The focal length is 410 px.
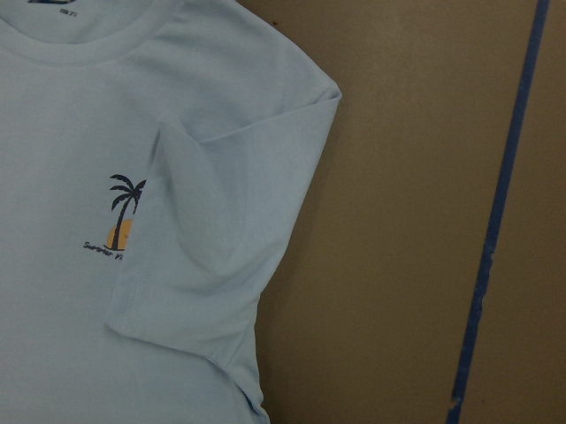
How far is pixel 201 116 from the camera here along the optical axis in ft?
1.086

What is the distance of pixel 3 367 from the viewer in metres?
0.314

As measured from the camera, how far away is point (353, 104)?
0.337 m

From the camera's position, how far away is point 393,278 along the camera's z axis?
330 millimetres

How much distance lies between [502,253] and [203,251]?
0.794 feet

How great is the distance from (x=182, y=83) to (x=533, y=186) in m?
0.301

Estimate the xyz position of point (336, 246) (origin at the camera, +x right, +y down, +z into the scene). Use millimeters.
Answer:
(42, 29, 330)

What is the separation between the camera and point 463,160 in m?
0.337

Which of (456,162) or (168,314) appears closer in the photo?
(168,314)

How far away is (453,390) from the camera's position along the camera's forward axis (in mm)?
327

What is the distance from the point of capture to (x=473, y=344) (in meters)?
0.329

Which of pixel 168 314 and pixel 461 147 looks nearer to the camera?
pixel 168 314

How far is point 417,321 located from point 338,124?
172 mm

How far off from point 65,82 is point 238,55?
141mm

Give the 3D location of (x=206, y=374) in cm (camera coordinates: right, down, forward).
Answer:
(-6.0, 12.6, 31.6)

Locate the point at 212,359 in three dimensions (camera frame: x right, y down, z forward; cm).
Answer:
(-5.4, 11.3, 31.1)

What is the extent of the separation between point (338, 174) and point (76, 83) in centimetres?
22.3

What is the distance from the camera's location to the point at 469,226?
33.5 centimetres

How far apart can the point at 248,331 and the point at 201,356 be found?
0.042 m

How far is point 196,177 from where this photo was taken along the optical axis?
327 millimetres
